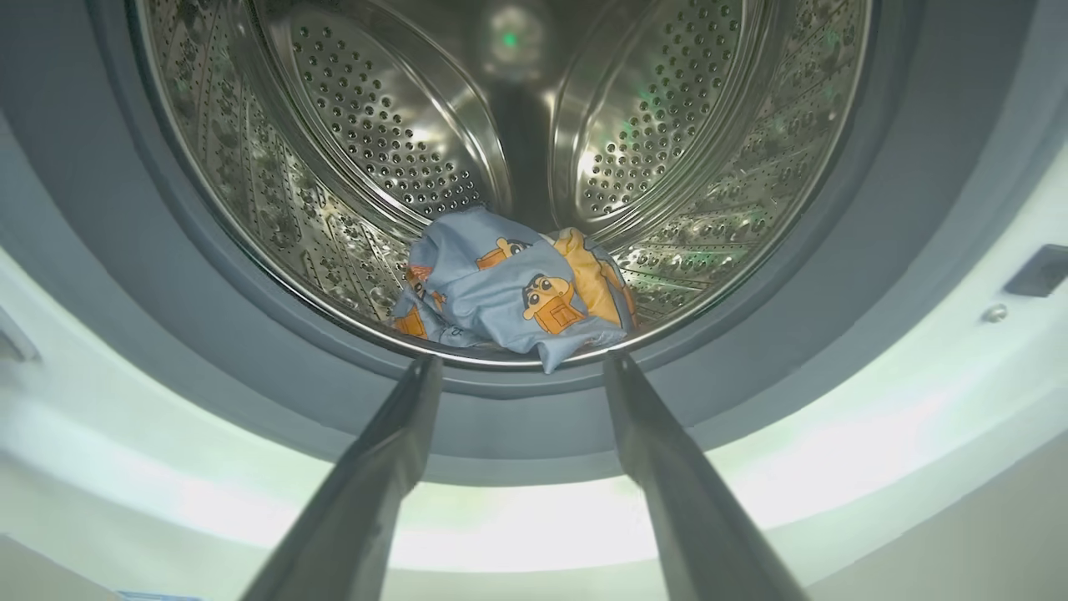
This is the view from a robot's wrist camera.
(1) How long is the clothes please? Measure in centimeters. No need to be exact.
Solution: Approx. 17 cm.
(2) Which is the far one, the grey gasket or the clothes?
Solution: The clothes.
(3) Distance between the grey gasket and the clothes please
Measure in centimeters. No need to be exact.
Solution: Approx. 17 cm.
